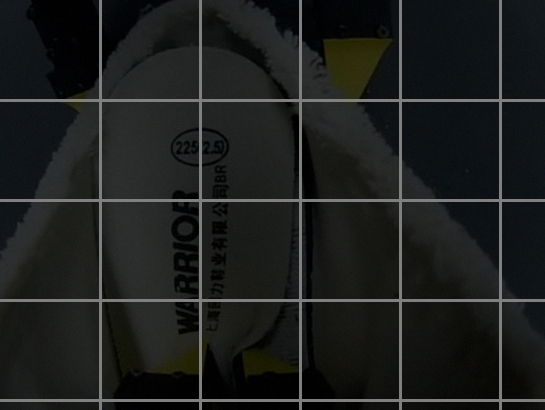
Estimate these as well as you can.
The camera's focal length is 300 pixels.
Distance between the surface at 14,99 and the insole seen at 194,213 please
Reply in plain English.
The Euclidean distance from the surface at 14,99 to the insole seen at 194,213 measures 16.0 centimeters.
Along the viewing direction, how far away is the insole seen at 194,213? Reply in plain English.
The insole seen at 194,213 is at a depth of 8.9 centimeters.
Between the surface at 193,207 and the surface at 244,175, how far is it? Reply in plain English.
The surface at 244,175 and the surface at 193,207 sit about 1.8 centimeters from each other.
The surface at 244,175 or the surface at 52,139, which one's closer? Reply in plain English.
Of the surface at 52,139 and the surface at 244,175, the lower depth value goes to the surface at 244,175.
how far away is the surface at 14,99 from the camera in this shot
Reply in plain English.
From the lens, the surface at 14,99 is about 13.1 centimeters away.
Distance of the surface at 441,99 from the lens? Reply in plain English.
By my estimate, the surface at 441,99 is 11.0 centimeters from the camera.
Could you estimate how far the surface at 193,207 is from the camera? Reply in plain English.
The surface at 193,207 appears at a camera distance of 8.9 centimeters.
